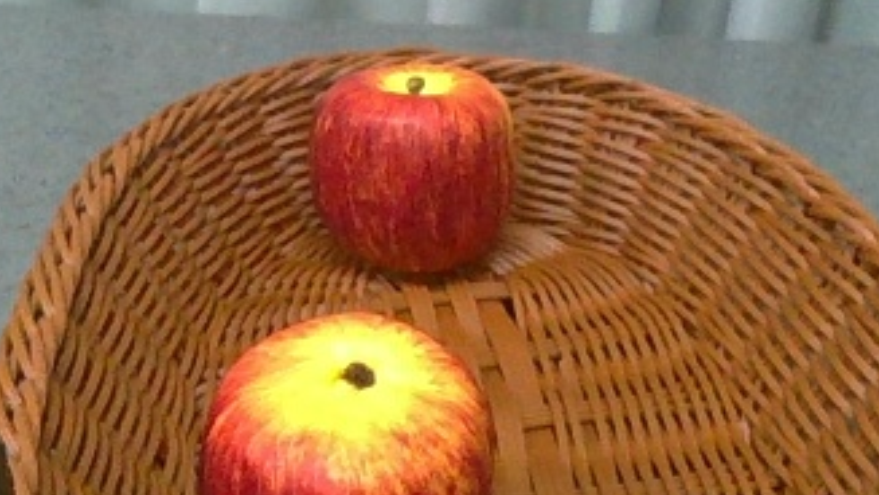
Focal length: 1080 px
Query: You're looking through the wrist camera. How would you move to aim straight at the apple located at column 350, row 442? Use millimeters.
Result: It needs 9 mm to the left and 83 mm down.
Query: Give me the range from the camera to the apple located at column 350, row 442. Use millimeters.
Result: It's 221 mm away.
